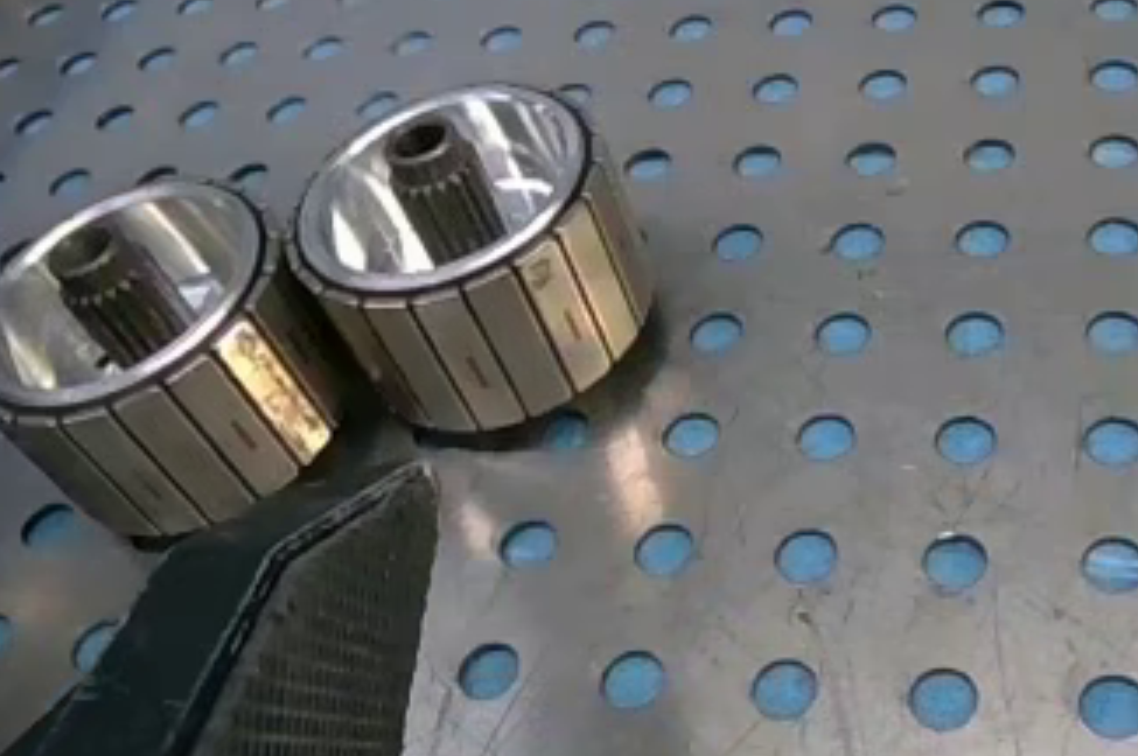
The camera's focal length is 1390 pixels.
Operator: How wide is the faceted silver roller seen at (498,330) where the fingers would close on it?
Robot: Side to side, the width of the faceted silver roller seen at (498,330) is about 3.4 centimetres.
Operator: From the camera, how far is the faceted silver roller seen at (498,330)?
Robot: The picture puts the faceted silver roller seen at (498,330) at a depth of 14.8 centimetres.
